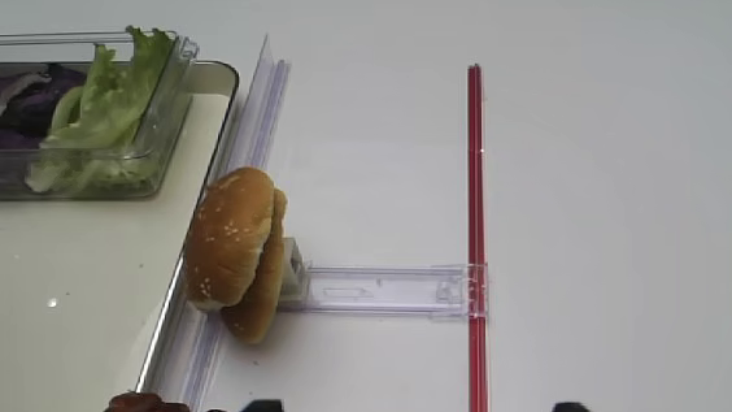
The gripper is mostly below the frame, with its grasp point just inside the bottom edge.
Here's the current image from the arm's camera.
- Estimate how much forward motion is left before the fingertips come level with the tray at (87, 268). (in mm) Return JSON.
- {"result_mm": 275}
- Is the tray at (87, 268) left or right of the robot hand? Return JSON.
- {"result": "left"}
